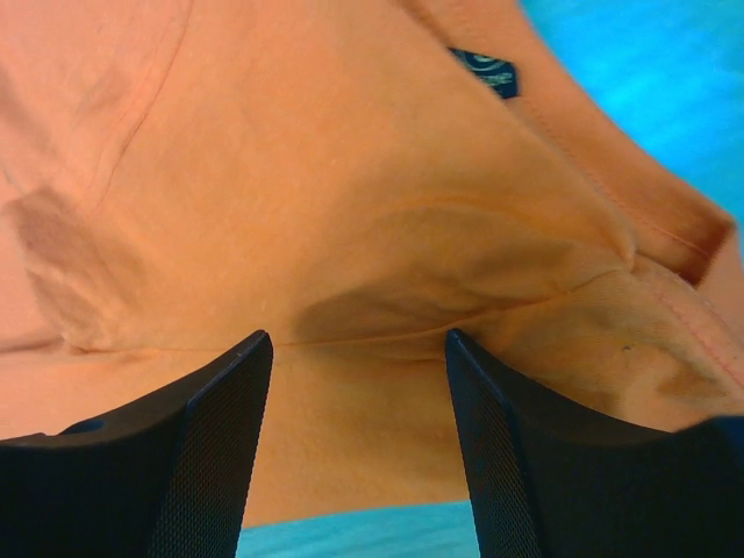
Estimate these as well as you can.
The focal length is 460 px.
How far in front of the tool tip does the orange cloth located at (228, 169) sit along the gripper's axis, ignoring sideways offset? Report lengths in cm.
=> ~6.0 cm
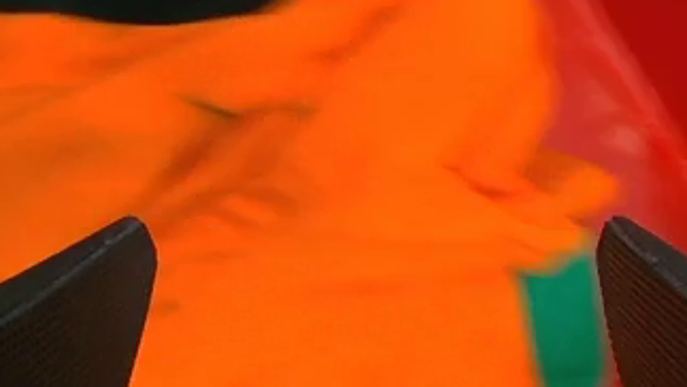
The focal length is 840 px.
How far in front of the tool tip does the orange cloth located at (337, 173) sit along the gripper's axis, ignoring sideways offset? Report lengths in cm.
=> ~5.9 cm
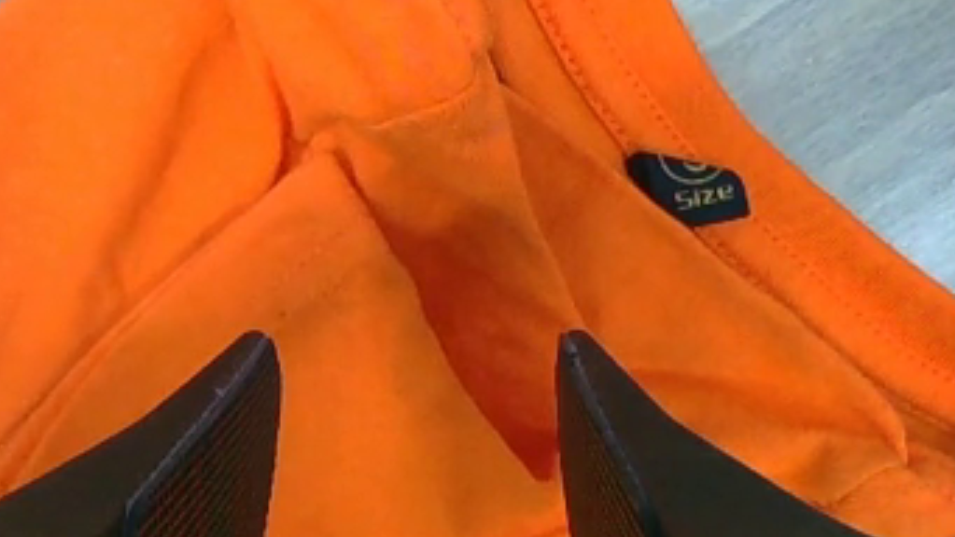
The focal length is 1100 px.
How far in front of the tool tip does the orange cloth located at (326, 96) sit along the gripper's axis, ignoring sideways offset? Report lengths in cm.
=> ~4.5 cm
